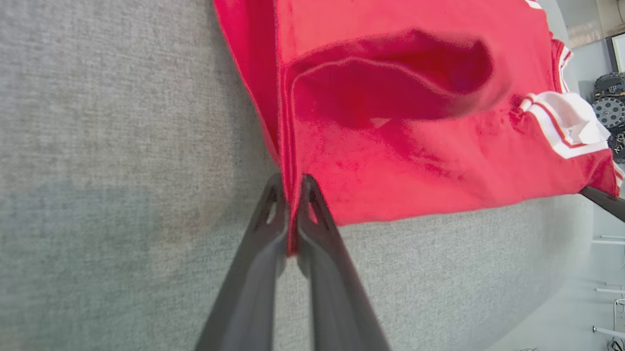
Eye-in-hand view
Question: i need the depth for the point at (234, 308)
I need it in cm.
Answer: around 6.0cm

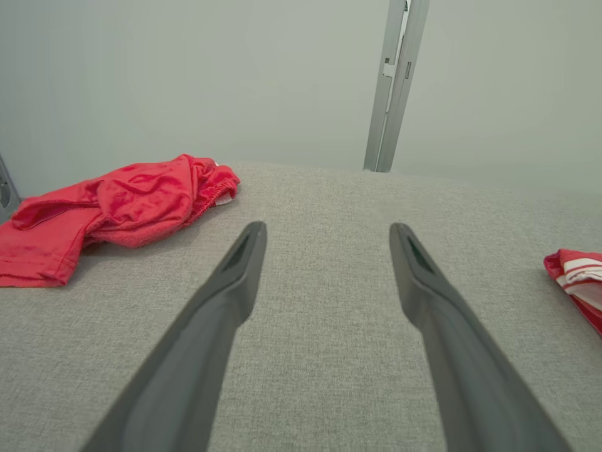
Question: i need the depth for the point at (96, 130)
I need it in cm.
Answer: around 78.4cm

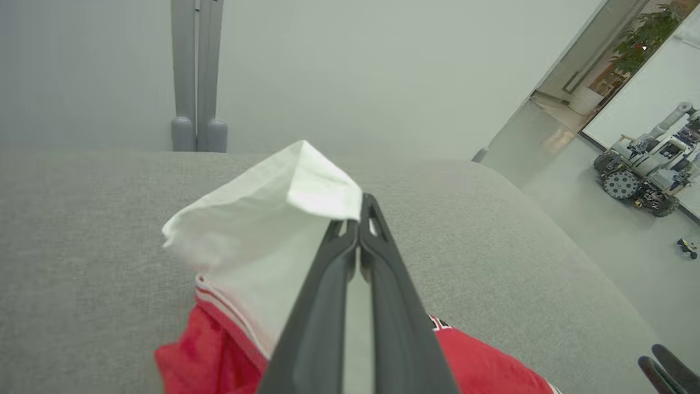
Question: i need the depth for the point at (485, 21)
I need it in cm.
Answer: around 65.0cm

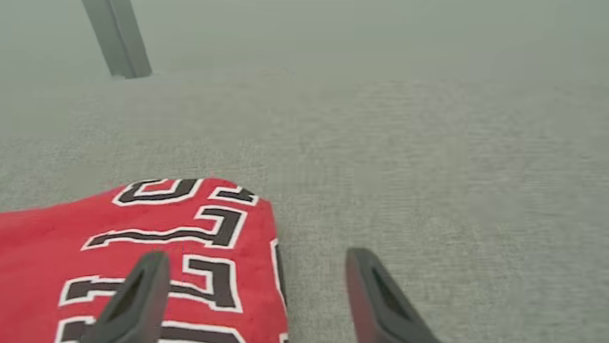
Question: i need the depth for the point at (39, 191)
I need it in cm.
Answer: around 26.7cm

